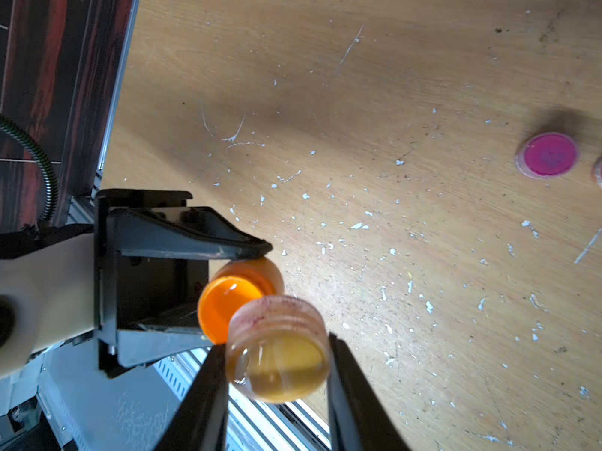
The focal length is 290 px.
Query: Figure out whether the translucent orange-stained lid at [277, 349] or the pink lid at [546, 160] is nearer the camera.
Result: Should be the translucent orange-stained lid.
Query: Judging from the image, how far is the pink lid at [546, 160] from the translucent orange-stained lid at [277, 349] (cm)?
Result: 26.0 cm
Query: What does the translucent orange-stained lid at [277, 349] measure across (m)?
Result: Probably around 0.030 m.
